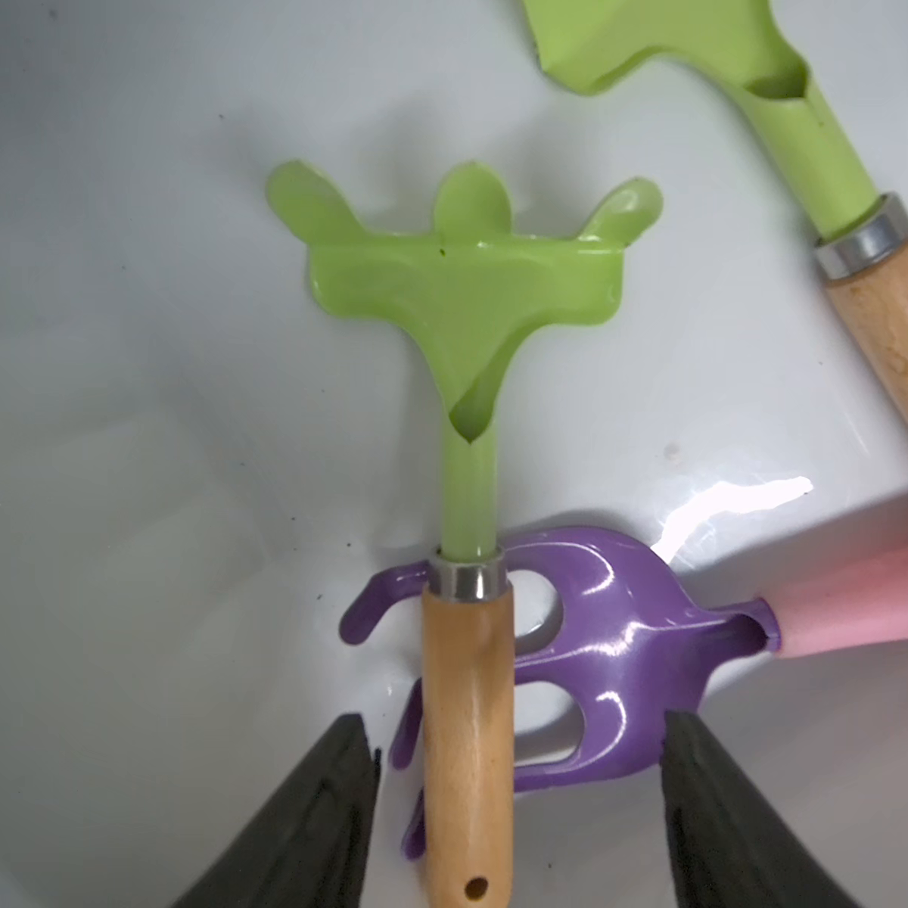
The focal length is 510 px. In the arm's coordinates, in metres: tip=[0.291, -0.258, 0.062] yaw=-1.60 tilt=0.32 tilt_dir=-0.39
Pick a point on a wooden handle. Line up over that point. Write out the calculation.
Wooden handle: pixel (469, 707)
Where the gripper would land: (506, 666)
Gap right in the image ~ -0.009 m
Gap up in the image ~ -0.008 m
Image right, in the arm's axes = (cos(yaw), sin(yaw)) = (cos(-1.60), sin(-1.60)) = (-0.029, -1.000)
Image up, in the arm's axes = (-sin(yaw), cos(yaw)) = (1.000, -0.029)
Move = gap right * image right + gap up * image up = -0.009 * (-0.029, -1.000) + (-0.008) * (1.000, -0.029) = (-0.008, 0.009) m
Goal = tip + move = (0.291, -0.258) + (-0.008, 0.009) = (0.283, -0.249) m
Distance to move = sqrt((-0.008)**2 + 0.009**2) = 0.012 m
Lined up to begin with (within 0.02 m)? 0.012 < 0.02, so yes
